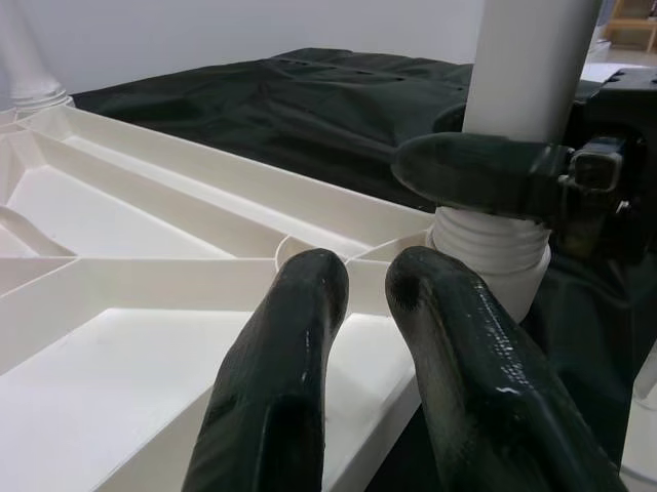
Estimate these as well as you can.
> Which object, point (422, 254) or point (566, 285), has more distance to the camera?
Point (566, 285).
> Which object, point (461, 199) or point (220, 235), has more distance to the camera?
Point (220, 235).
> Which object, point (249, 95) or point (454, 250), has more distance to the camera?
Point (249, 95).
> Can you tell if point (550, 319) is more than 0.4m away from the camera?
Nope
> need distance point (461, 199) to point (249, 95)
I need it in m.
Looks like 0.395m.
